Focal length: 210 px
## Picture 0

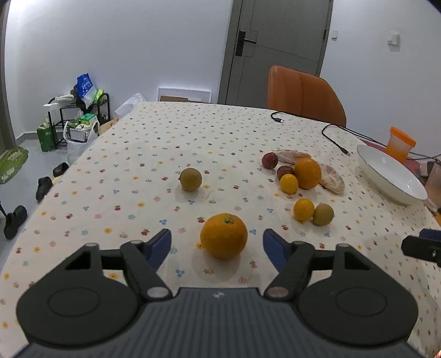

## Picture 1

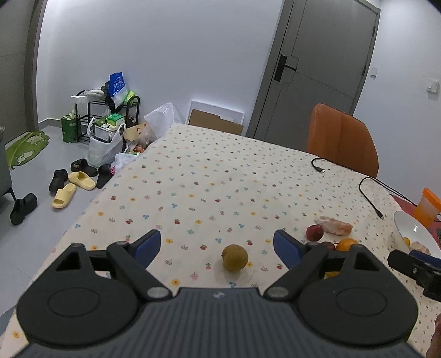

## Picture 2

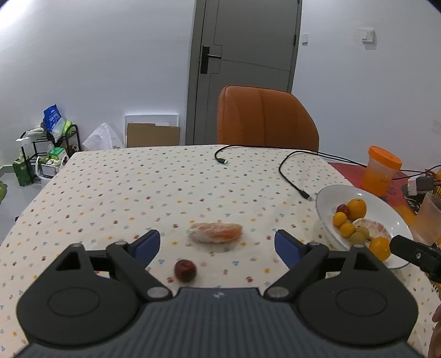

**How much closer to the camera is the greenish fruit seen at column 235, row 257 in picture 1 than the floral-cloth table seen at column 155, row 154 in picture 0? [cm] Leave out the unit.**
10.8

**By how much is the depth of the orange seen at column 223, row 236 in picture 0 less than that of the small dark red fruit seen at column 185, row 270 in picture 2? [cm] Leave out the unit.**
4.2

